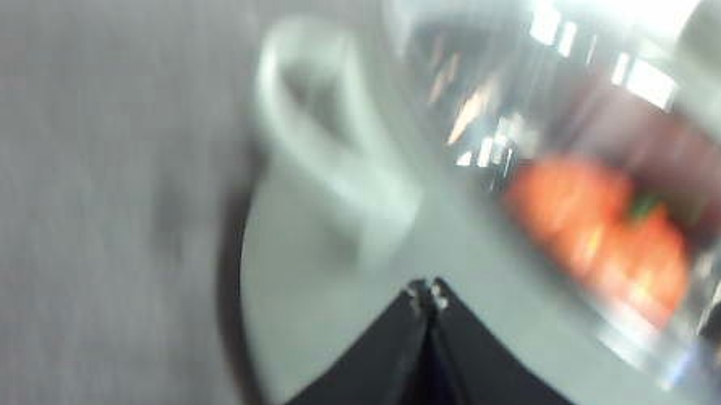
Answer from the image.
If someone said the camera shows the orange pumpkin on the gripper's right, would you agree or disagree? Agree
To close the gap between the orange pumpkin and the steamer by moving only the steamer, which way should the arm slide it in the image, left or right? Right
Reading the picture as a north-up map, is the orange pumpkin further north than the steamer? Yes
